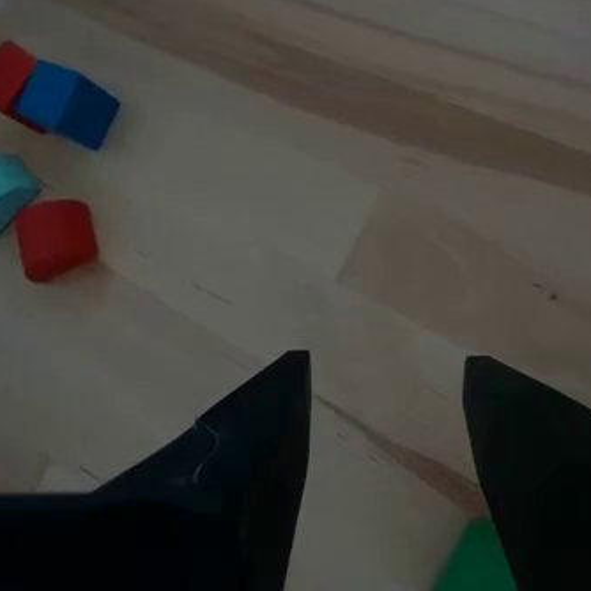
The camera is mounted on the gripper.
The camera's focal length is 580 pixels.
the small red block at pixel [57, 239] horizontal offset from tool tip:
Left 14.8cm.
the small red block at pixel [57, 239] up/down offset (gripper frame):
Down 2.6cm.
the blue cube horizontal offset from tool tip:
Left 14.4cm.
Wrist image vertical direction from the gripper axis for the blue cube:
Up.
